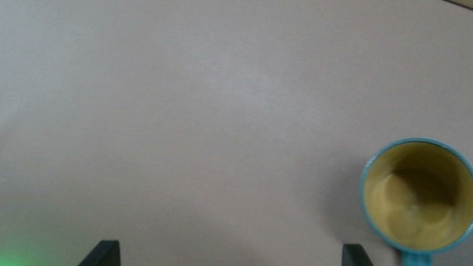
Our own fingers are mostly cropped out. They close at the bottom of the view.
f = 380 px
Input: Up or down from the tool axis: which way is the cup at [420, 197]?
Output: Down.
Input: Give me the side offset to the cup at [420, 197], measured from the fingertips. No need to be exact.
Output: Right 17 centimeters.
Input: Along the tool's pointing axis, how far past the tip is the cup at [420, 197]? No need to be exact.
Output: 19 centimeters.
